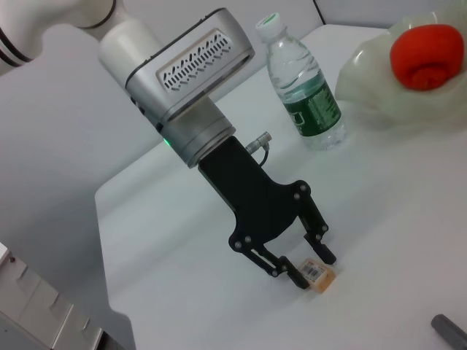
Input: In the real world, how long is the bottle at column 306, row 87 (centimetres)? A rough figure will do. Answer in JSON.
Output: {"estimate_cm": 18}
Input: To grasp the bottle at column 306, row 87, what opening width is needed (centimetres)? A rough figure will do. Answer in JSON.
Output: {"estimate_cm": 6}
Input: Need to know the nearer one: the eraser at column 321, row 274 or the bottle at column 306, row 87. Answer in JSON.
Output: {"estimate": "eraser"}
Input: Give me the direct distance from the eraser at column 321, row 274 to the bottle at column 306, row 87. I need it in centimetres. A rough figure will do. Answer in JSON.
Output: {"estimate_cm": 23}
